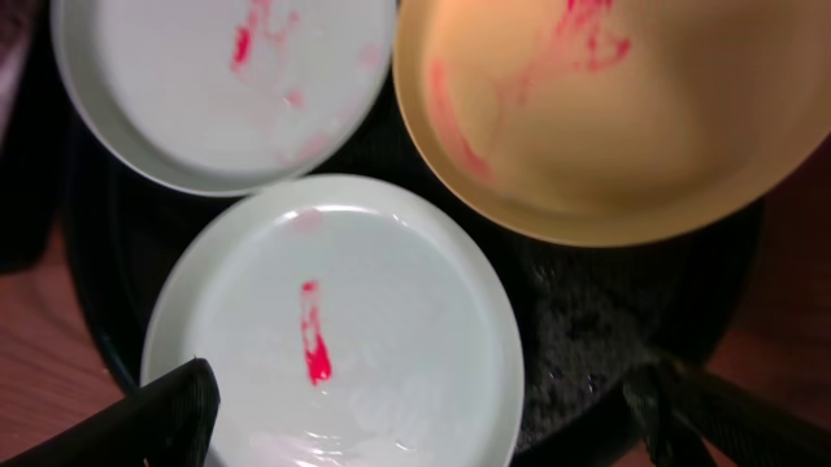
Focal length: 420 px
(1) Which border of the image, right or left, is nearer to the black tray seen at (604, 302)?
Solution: Right.
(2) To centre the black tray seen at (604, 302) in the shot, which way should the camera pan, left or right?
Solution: Right.
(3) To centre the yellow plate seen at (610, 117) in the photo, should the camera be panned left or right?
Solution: Right.
